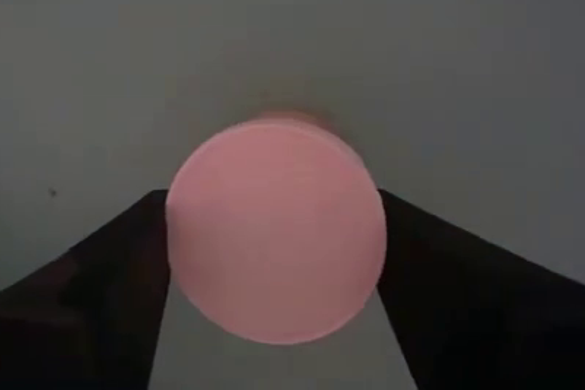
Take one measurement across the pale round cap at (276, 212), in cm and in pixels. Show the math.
Real span ≈ 4.7 cm
Edge pixels: (276, 119), (276, 343)
Apparent span = 343 − 119 = 224 px
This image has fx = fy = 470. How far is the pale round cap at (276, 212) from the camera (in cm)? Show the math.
Depth = focal length × real span / apparent span = 470 × 4.7 / 224 = 9.9 cm
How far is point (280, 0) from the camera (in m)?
0.157
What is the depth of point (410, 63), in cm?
15.5
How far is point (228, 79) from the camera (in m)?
0.162
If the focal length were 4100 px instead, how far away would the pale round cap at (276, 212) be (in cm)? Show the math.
Depth = focal length × real span / apparent span = 4100 × 4.7 / 224 = 86.0 cm
